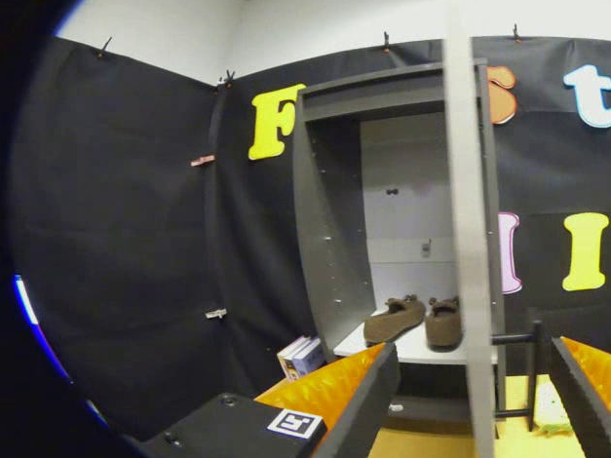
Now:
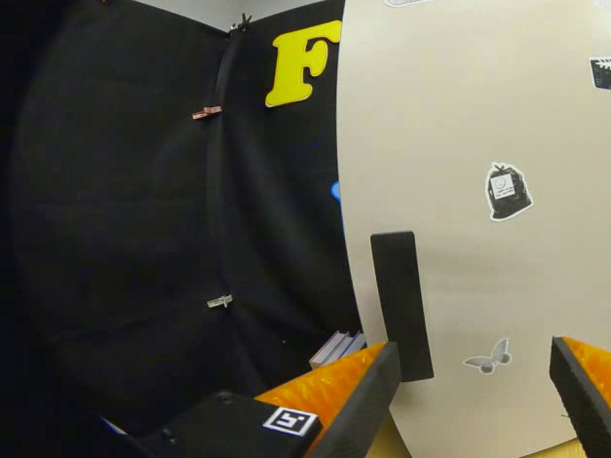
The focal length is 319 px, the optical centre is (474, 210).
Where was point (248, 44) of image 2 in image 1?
[233, 99]
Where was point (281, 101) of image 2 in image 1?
[260, 156]
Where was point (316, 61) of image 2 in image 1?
[286, 122]
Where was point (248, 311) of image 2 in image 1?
[238, 321]
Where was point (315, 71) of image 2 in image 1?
[285, 131]
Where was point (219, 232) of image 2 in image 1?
[216, 258]
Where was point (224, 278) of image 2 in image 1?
[220, 295]
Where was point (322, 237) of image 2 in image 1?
[294, 265]
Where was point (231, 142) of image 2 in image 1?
[223, 185]
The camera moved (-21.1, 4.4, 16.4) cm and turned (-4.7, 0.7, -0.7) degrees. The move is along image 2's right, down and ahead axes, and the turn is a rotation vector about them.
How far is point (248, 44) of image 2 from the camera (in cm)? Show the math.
Same point in image 1: (233, 99)
Lens distortion: too large to triangulate
Depth ≈ 70.8 cm
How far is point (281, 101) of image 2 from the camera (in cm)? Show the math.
Same point in image 1: (260, 156)
Lens distortion: too large to triangulate
Depth ≈ 73.5 cm
